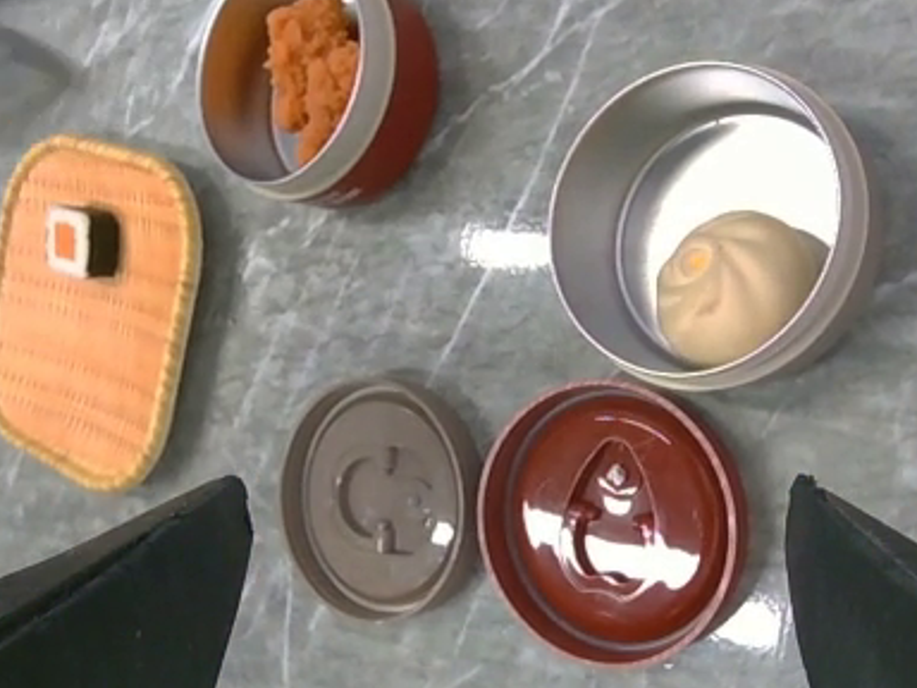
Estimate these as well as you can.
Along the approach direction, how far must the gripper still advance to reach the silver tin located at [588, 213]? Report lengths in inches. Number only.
8.1
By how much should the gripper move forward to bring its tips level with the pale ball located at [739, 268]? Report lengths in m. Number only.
0.153
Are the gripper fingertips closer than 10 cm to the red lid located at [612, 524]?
No.
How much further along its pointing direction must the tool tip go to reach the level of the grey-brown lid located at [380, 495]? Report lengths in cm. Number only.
17.1
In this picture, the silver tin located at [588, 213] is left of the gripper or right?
right
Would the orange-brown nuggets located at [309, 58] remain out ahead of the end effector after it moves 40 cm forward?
No.
